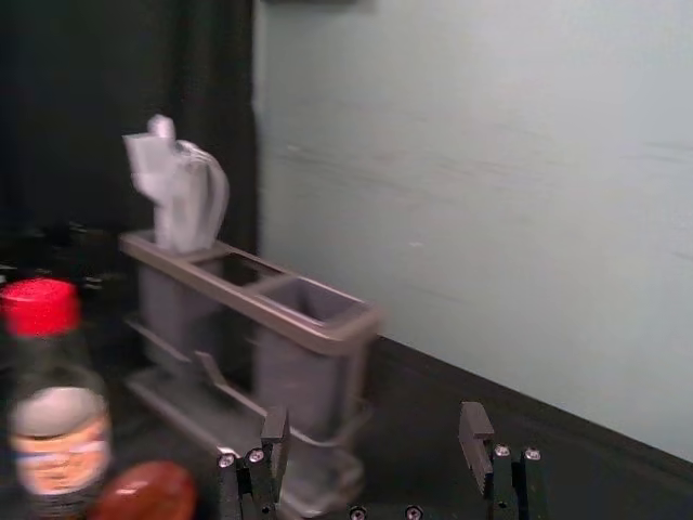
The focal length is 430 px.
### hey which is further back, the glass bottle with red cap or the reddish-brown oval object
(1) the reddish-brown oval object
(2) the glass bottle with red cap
1

